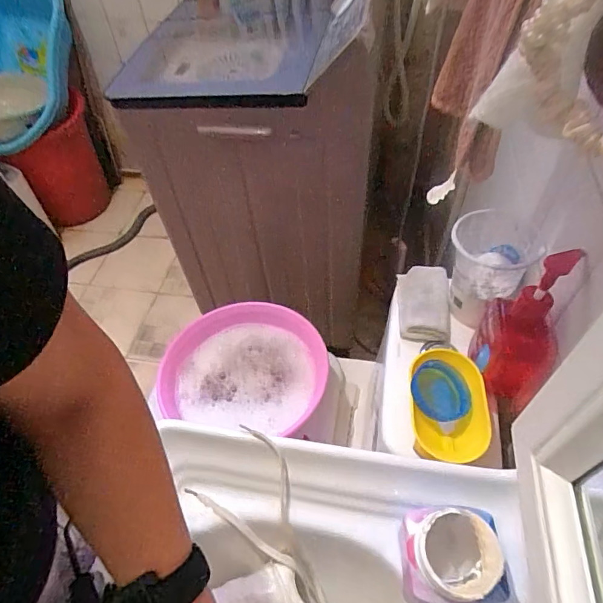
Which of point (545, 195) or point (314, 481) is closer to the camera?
point (314, 481)

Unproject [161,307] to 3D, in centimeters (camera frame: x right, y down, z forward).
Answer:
(-65.7, 2.9, 207.4)

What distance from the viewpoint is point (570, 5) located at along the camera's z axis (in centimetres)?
15.6

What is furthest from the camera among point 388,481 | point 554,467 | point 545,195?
point 545,195

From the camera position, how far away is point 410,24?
0.85m

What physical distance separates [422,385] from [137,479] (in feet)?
1.26

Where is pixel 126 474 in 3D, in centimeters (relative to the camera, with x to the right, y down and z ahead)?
(-13.2, 13.0, 33.4)

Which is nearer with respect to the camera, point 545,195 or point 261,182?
point 545,195

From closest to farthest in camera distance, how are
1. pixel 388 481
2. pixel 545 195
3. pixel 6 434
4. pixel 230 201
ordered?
pixel 6 434, pixel 388 481, pixel 545 195, pixel 230 201

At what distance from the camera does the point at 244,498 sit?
0.54 metres

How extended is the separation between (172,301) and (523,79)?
6.379 ft

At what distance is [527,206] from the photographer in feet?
2.11

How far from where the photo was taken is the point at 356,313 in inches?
58.14

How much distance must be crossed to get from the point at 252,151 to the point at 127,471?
2.423 ft

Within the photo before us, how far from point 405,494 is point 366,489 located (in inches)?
1.75

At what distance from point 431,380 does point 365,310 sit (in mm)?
882

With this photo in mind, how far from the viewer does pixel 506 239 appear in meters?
0.68

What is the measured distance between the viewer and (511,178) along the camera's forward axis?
63.3cm

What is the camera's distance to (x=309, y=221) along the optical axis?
1184 millimetres

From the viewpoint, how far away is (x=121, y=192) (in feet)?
7.29

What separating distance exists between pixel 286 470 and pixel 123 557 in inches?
9.64

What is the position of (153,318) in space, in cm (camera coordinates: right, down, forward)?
(-70.2, 7.8, 209.9)

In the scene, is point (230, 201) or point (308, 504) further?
point (230, 201)
